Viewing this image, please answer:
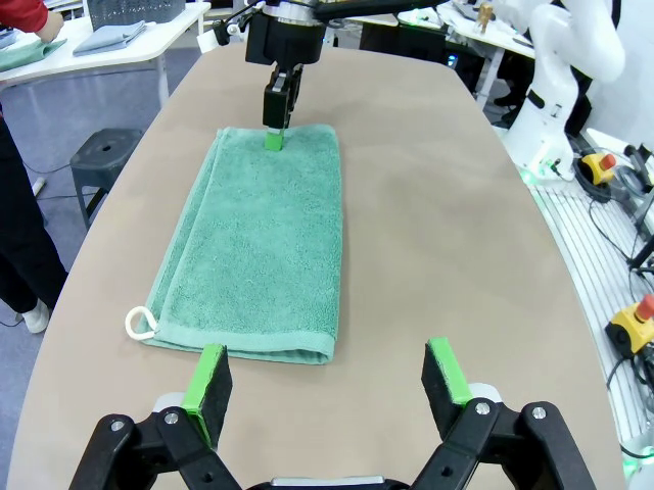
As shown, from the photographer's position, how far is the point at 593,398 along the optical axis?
302 millimetres

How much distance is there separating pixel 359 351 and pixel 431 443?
10.5 centimetres

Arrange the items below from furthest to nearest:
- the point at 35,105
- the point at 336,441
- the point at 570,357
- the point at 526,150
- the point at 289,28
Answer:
the point at 35,105 > the point at 526,150 > the point at 289,28 > the point at 570,357 > the point at 336,441

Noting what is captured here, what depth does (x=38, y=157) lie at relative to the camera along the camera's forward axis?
1.763 metres

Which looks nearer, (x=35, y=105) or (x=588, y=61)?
(x=588, y=61)

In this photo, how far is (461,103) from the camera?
0.685 meters

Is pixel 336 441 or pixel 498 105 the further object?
pixel 498 105

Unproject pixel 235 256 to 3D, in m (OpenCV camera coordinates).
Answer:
(-0.092, 0.005, 0.374)

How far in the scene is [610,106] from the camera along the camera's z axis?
2338mm

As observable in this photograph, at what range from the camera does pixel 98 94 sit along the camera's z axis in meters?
2.277

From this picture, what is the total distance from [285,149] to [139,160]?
20.8 cm

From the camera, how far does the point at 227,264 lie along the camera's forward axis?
1.203 ft

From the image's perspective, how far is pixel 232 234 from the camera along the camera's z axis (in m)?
0.393

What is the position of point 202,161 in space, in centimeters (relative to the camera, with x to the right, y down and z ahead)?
(-16.5, -12.1, 47.2)

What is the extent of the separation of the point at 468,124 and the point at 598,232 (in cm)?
43.3

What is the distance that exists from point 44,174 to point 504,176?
2249 millimetres

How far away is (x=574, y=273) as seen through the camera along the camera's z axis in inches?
24.13

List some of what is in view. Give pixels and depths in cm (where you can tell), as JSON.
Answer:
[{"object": "mint green towel", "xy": [261, 246], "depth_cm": 38.7}, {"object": "grey-blue towel", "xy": [107, 39], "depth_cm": 74.3}, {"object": "dark mesh basket", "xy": [137, 11]}]
